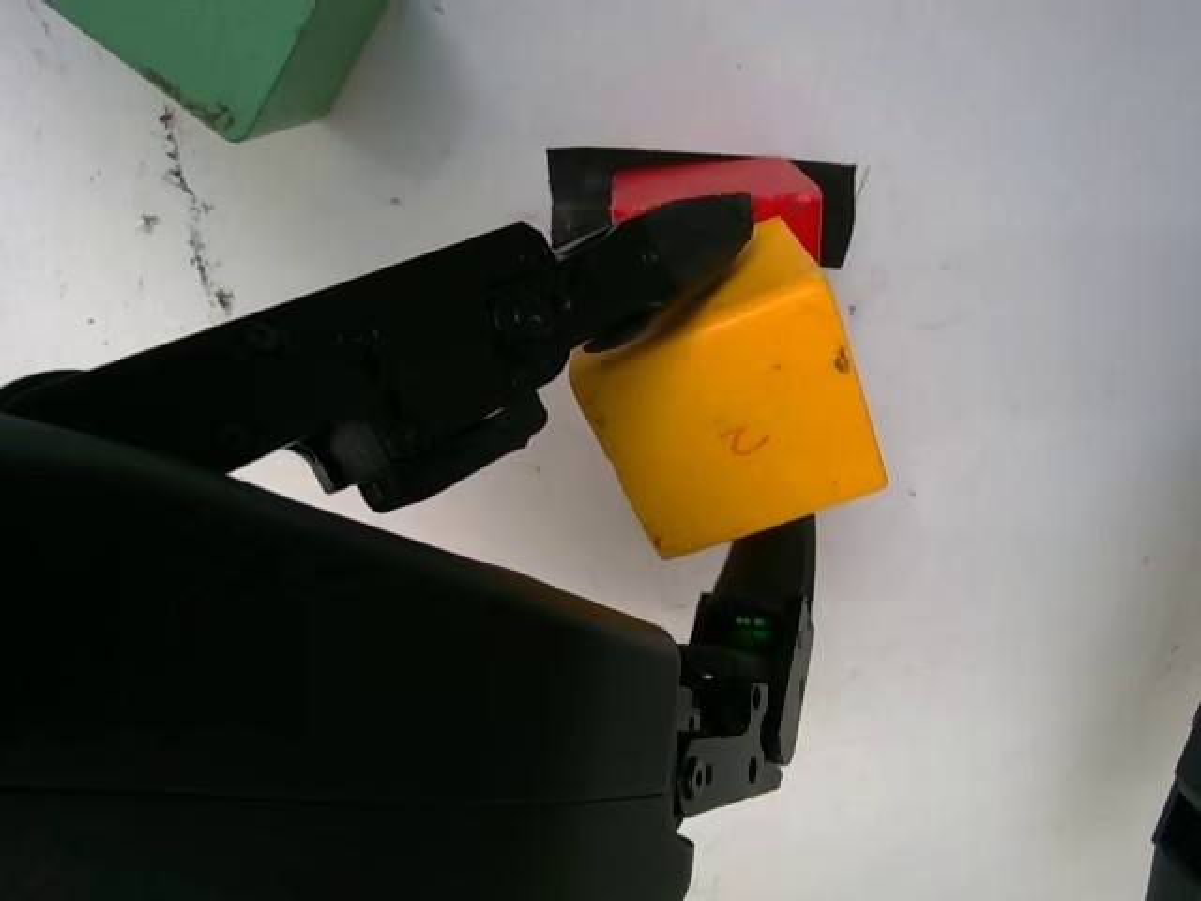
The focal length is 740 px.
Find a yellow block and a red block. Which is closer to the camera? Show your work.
Yellow block: pixel (732, 421), depth ≈ 13.1 cm
Red block: pixel (781, 192), depth ≈ 16.4 cm
Comparison: 13.1 < 16.4
Closer: yellow block
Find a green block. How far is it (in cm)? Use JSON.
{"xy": [256, 66], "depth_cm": 14.9}
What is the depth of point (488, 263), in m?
0.092
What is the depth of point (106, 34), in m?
0.145
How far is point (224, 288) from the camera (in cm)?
22.5
